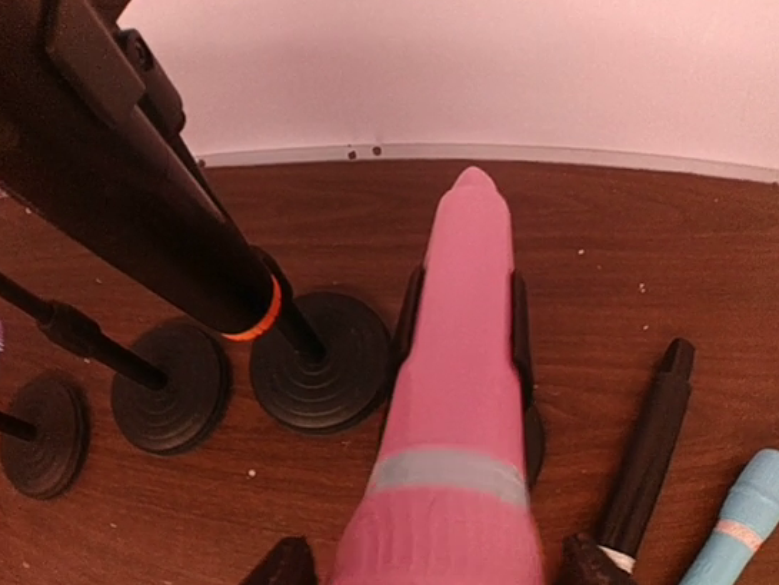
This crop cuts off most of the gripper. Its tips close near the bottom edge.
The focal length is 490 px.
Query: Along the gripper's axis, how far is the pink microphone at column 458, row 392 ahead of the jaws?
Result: about 30mm
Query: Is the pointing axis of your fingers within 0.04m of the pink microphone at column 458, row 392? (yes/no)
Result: yes
